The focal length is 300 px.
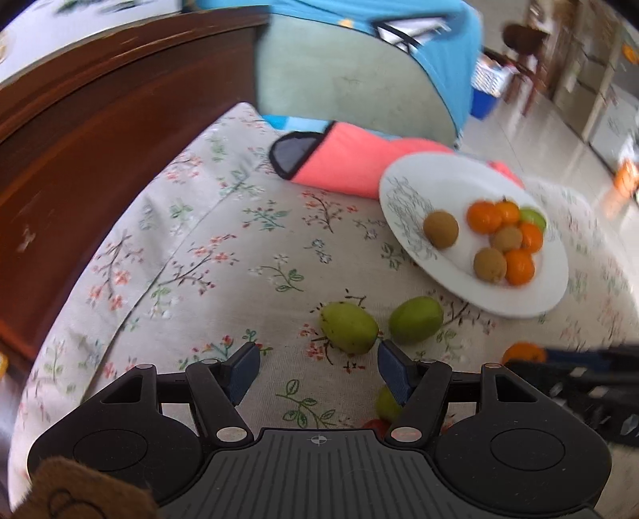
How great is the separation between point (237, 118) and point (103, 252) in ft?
0.75

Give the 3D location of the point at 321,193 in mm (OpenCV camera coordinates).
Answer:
(1, -79, 276)

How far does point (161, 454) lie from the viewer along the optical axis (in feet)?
0.16

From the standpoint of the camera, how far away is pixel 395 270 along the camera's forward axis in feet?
0.71

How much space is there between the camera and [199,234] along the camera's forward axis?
23.5 cm

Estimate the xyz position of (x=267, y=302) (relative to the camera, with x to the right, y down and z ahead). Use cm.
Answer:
(-3.5, 1.8, 19.4)

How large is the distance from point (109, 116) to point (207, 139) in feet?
0.40

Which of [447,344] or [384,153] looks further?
[384,153]

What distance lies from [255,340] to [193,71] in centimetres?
26.9

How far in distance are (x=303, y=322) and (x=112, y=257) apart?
5.74 inches

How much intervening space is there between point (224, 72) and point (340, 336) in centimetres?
32.8

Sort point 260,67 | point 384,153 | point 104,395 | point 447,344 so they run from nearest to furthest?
point 104,395 < point 447,344 < point 384,153 < point 260,67

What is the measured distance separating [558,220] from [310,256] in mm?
332

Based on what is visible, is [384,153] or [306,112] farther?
[306,112]

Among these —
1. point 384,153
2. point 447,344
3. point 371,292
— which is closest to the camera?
point 447,344

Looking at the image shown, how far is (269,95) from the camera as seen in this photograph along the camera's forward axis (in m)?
0.40

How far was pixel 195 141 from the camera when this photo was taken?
10.50 inches

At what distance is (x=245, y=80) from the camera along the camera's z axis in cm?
34.0

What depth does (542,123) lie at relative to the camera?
1765 mm

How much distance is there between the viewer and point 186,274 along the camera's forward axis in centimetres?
20.8

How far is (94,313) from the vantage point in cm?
15.7

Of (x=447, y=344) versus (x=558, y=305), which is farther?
(x=558, y=305)

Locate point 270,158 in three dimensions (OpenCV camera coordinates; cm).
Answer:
(-5.6, -13.4, 31.9)
